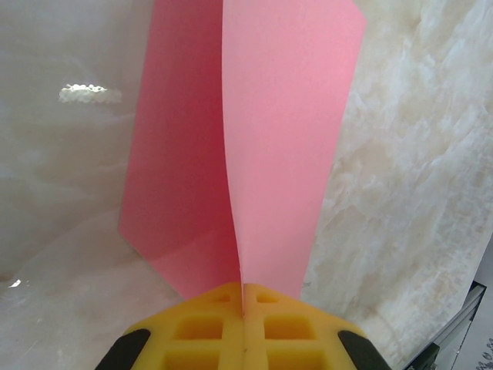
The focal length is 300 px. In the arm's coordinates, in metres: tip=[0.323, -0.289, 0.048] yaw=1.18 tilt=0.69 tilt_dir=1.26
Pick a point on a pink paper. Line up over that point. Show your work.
Pink paper: at (290, 52)
Where the gripper would land: (191, 251)
Error right in the picture ≈ 0.047 m
Error up in the picture ≈ 0.070 m
Picture right, in the arm's axes = (cos(yaw), sin(yaw)) = (cos(1.18), sin(1.18)) = (0.381, 0.925)
Picture up, in the arm's axes = (-sin(yaw), cos(yaw)) = (-0.925, 0.381)
Move = error right · picture right + error up · picture up = 0.047 · (0.381, 0.925) + 0.070 · (-0.925, 0.381) = (-0.047, 0.070) m
Target = tip + move = (0.323, -0.289) + (-0.047, 0.070) = (0.276, -0.219) m
Length of the move = √((-0.047)² + 0.070²) = 0.084 m
Lined up already (within 0.02 m)? 0.084 ≥ 0.02, so no
